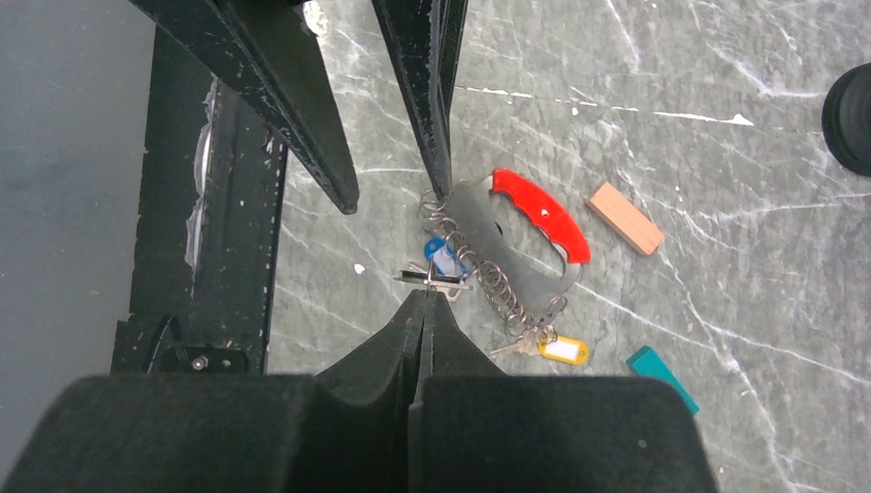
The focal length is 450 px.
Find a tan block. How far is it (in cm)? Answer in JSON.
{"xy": [625, 217], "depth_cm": 40.1}
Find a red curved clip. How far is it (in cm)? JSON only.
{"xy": [542, 213], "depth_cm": 40.1}
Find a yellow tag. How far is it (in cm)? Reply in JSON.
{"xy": [563, 350], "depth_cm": 40.8}
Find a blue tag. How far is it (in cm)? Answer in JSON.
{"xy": [439, 253], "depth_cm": 40.1}
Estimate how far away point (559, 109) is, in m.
0.412
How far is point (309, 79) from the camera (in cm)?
14.6
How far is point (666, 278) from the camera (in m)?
0.419
